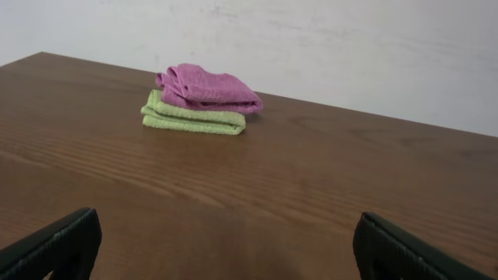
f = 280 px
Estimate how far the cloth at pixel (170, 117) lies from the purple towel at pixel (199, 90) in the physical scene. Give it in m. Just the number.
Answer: 0.064
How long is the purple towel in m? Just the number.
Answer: 0.167
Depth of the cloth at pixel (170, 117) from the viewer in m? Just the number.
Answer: 0.438
